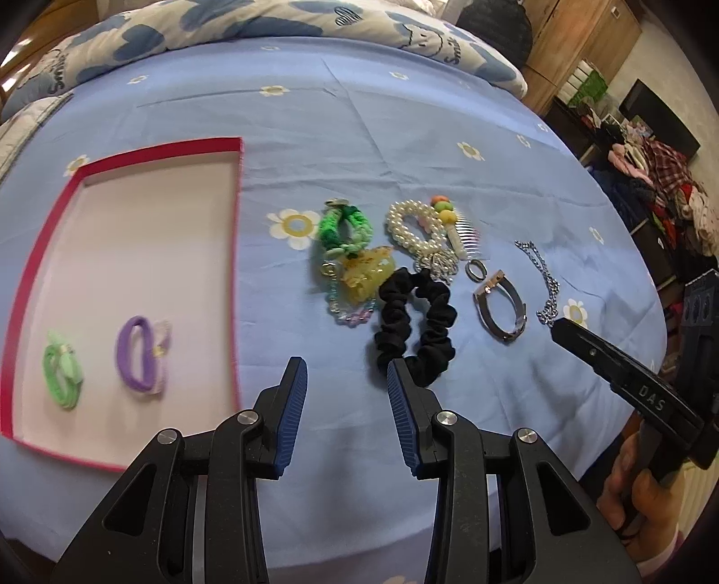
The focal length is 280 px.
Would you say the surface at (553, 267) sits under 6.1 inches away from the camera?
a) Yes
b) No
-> b
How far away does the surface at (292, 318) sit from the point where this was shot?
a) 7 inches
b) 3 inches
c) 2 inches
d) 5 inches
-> a
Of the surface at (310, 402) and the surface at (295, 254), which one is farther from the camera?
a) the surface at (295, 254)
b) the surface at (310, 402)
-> a
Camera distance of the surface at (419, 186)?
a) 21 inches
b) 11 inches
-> b
